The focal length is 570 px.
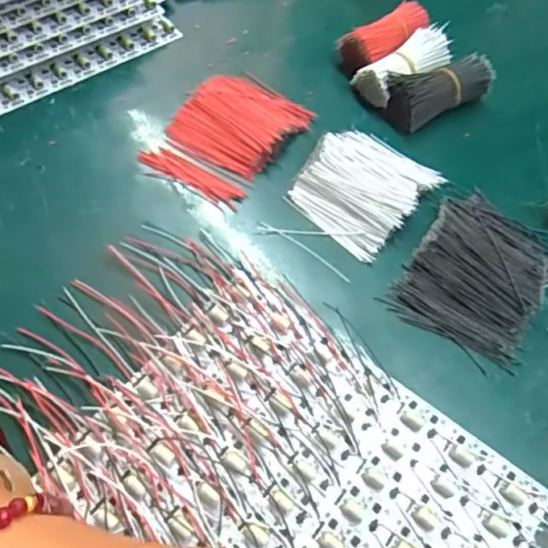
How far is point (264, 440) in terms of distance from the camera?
347 millimetres

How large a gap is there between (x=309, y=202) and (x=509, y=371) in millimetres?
188

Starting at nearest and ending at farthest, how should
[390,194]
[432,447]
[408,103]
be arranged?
1. [432,447]
2. [390,194]
3. [408,103]

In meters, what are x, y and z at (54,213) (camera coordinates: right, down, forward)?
(-0.166, -0.046, 0.429)

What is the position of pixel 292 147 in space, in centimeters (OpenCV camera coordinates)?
(1.5, -10.7, 48.0)

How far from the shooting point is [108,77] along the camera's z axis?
0.51m

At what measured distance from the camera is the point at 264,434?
349mm

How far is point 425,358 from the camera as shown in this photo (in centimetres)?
38.6

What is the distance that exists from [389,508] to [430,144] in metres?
0.30

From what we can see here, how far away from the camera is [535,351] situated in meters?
0.39

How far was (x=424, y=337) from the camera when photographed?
1.295 ft

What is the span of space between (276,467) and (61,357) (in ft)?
0.49

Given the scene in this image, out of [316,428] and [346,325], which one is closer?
[316,428]

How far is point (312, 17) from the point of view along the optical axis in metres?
0.57

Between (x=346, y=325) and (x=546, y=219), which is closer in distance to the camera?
(x=346, y=325)

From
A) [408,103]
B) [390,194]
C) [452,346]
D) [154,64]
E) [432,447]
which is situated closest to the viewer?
[432,447]

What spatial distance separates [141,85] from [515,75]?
1.162 ft

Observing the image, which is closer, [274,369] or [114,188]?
[274,369]

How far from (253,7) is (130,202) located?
276mm

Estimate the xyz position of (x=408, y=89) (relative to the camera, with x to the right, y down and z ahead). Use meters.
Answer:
(0.112, -0.153, 0.472)

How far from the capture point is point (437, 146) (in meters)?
0.49

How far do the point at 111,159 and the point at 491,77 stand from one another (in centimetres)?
32.7

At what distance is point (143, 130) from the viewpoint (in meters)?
0.48
